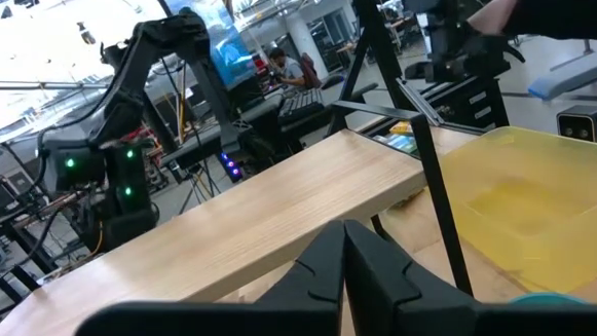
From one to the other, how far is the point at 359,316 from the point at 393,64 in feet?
2.344

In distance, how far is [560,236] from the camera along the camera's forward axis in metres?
0.238

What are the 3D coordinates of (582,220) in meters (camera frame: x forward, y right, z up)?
(0.235, 0.211, -0.039)

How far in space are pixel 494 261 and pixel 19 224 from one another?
11.403 feet

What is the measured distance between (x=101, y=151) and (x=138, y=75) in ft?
0.478

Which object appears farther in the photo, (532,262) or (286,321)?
(532,262)

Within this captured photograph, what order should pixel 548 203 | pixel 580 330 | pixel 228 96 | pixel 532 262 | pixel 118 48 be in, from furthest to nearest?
pixel 118 48, pixel 228 96, pixel 548 203, pixel 532 262, pixel 580 330

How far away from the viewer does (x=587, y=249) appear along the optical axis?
24.2 cm

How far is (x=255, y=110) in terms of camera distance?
110.3 centimetres

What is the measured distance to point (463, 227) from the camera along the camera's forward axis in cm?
34.0

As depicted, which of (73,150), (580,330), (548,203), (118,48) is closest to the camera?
(580,330)

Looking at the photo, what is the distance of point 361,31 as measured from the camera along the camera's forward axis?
0.702 m

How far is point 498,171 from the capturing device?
1.297 feet

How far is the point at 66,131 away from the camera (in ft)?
1.661

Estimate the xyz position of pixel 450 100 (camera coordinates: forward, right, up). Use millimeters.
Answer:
(761, 355, 158)

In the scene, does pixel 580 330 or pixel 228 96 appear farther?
pixel 228 96

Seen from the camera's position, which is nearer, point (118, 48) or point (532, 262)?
point (532, 262)

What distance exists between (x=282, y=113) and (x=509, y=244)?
0.925 metres

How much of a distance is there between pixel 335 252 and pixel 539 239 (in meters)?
0.240

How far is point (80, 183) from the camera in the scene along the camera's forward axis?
1.652 feet

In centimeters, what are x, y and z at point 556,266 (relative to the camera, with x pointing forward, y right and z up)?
(24.6, 20.1, -7.7)

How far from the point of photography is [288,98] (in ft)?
4.502

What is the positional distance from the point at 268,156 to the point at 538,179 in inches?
20.94
